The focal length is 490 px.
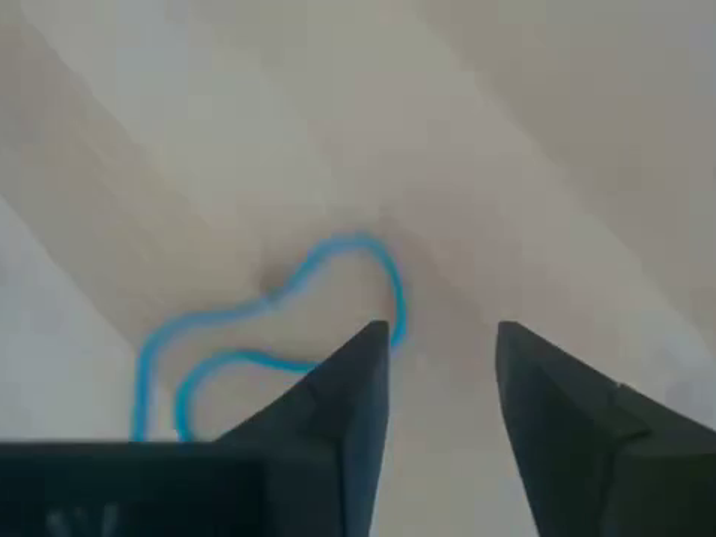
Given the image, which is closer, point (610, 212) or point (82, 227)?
point (610, 212)

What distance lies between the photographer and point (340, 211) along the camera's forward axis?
0.507ft

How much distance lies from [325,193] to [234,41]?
0.056m

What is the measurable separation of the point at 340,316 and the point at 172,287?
0.187 feet

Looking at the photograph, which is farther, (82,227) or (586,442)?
(82,227)

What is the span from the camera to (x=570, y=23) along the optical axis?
13.9cm

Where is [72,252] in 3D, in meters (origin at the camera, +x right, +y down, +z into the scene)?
(-0.095, -0.005, 0.171)

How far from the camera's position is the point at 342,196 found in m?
0.154

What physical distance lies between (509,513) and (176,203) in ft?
0.483

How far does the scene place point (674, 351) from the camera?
0.458 ft

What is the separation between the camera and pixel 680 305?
0.138m

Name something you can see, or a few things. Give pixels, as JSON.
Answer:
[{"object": "blue band", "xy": [249, 357]}]

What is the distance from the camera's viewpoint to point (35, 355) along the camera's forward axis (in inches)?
6.90

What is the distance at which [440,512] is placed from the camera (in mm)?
155

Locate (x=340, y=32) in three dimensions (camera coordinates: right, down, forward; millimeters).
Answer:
(-5, -73, 151)

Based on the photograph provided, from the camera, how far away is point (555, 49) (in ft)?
0.461

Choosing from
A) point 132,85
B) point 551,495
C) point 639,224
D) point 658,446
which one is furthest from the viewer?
point 132,85

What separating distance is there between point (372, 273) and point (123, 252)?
0.083 m
